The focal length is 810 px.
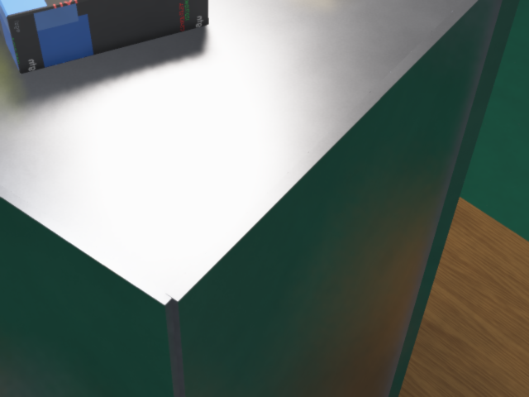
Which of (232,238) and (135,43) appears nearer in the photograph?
(232,238)

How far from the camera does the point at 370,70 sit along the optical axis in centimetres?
36.0

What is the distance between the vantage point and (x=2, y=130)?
32.6 cm

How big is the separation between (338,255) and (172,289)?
0.475 feet

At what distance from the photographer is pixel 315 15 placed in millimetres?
387

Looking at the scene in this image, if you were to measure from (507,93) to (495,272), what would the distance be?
140.1 centimetres

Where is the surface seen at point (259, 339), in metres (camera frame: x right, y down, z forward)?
(-0.002, 0.063, 0.361)

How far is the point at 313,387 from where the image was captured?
0.489 metres

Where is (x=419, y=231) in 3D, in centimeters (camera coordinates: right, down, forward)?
(10.1, 2.1, 53.2)

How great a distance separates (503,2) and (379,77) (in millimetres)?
128

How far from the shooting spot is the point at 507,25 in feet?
1.493

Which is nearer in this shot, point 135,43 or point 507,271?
point 135,43

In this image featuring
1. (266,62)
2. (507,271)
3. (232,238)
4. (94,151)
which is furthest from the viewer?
(507,271)

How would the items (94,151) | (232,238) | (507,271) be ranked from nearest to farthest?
(232,238) < (94,151) < (507,271)

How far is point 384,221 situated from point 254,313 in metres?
0.132

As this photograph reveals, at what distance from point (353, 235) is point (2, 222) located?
17.3 centimetres

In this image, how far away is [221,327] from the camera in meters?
0.317

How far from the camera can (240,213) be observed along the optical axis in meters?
0.300

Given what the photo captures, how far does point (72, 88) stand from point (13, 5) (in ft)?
0.134

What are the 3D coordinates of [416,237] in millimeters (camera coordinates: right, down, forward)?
(99, 26, 533)

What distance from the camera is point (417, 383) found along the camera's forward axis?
3.289 feet

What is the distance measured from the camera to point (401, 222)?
479mm

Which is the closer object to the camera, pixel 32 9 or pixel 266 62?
pixel 32 9
